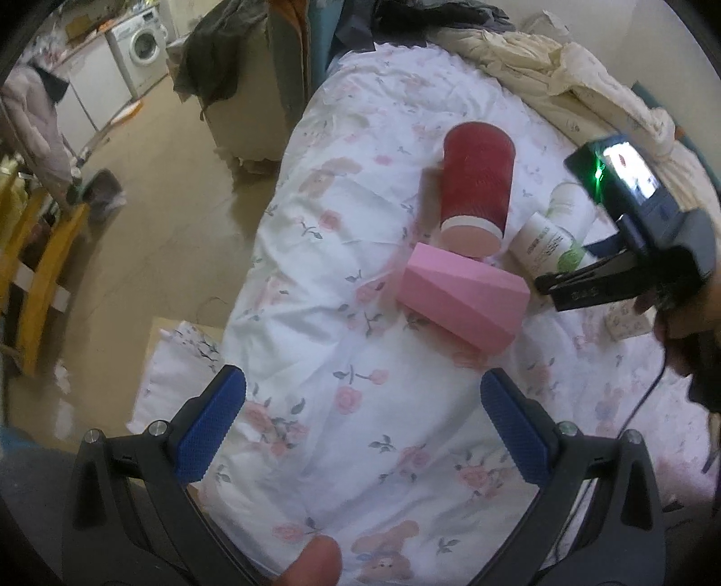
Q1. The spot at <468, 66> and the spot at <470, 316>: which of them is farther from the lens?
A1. The spot at <468, 66>

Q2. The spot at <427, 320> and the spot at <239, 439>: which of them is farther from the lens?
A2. The spot at <427, 320>

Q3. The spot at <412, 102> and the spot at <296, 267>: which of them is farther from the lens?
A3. The spot at <412, 102>

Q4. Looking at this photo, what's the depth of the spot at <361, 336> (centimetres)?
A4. About 21.8 cm

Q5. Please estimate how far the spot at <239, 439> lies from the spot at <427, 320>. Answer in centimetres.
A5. About 17.6 cm

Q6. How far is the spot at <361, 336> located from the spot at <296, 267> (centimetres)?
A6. About 7.5 cm

